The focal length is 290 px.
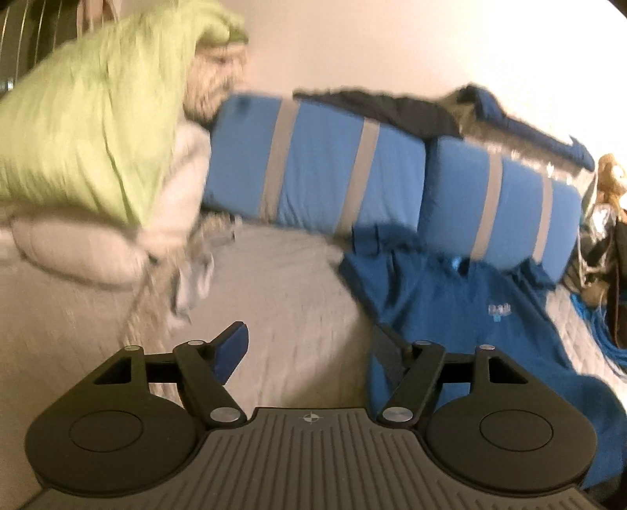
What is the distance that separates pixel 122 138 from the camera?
12.65 inches

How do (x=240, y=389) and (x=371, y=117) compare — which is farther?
(x=371, y=117)

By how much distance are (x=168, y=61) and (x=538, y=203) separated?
970 millimetres

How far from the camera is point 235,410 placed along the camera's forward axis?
0.198ft

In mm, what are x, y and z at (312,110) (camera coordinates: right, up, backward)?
(2, 367, -637)

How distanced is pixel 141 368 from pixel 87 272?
0.456 m

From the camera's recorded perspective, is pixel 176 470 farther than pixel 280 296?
No

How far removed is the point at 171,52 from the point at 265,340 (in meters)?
0.521

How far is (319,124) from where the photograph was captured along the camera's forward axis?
25.14 inches

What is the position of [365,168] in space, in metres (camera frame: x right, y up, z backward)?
(0.132, 0.220, -0.664)

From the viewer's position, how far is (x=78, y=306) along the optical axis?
1.242 feet

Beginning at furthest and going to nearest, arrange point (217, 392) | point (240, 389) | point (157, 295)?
point (157, 295) > point (240, 389) > point (217, 392)

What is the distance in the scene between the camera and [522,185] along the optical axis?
24.95 inches

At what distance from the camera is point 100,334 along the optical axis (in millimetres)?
366

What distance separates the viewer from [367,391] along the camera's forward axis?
368mm

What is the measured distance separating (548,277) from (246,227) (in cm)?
85.4

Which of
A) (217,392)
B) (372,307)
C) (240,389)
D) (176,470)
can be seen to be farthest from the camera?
(372,307)

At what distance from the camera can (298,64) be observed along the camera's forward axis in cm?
85.7

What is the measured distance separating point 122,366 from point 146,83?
45.3 cm

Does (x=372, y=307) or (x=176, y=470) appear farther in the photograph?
(x=372, y=307)

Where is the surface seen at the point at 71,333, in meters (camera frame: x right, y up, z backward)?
(-0.404, -0.125, -0.341)

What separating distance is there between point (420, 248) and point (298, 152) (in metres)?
0.371

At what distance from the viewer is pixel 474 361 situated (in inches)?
3.17
